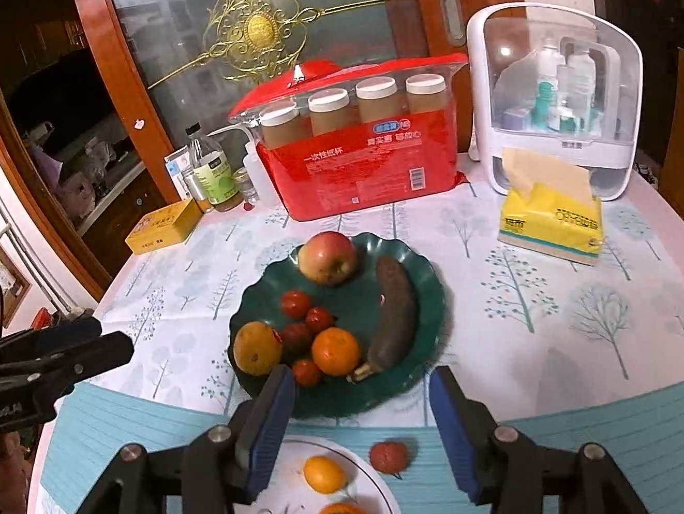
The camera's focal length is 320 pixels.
width of the orange located at (335, 350) in scene: 4 cm
camera range to the orange located at (335, 350): 28 cm
